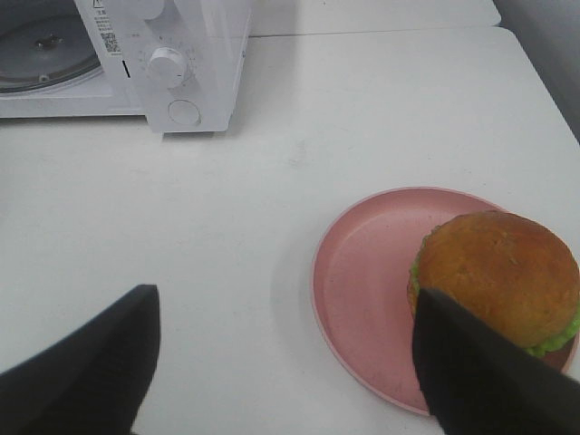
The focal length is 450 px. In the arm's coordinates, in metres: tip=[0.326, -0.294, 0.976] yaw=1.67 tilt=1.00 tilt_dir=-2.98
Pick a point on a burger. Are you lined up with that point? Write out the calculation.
Burger: at (502, 265)
Spot straight below the gripper: below the image
Offset right in the image: about 0.120 m
Offset up in the image: about 0.086 m
Image right, in the arm's axes = (cos(yaw), sin(yaw)) = (cos(1.67), sin(1.67)) = (-0.099, 0.995)
Image up, in the arm's axes = (-sin(yaw), cos(yaw)) = (-0.995, -0.099)
Move = offset right * image right + offset up * image up = 0.120 * (-0.099, 0.995) + 0.086 * (-0.995, -0.099) = (-0.097, 0.111) m
New position = tip + move = (0.326, -0.294) + (-0.097, 0.111) = (0.229, -0.183) m
Distance to move = sqrt((-0.097)^2 + 0.111^2) = 0.147 m
Lined up (within 0.02 m)? 0.147 >= 0.02, so no
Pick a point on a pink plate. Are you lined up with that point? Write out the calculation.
Pink plate: at (367, 249)
Spot straight below the gripper: below the image
Offset right in the image: about 0.053 m
Offset up in the image: about 0.163 m
Image right, in the arm's axes = (cos(yaw), sin(yaw)) = (cos(1.67), sin(1.67)) = (-0.099, 0.995)
Image up, in the arm's axes = (-sin(yaw), cos(yaw)) = (-0.995, -0.099)
Move = offset right * image right + offset up * image up = 0.053 * (-0.099, 0.995) + 0.163 * (-0.995, -0.099) = (-0.167, 0.037) m
New position = tip + move = (0.326, -0.294) + (-0.167, 0.037) = (0.159, -0.257) m
Distance to move = sqrt((-0.167)^2 + 0.037^2) = 0.171 m
Lined up (within 0.02 m)? 0.171 >= 0.02, so no
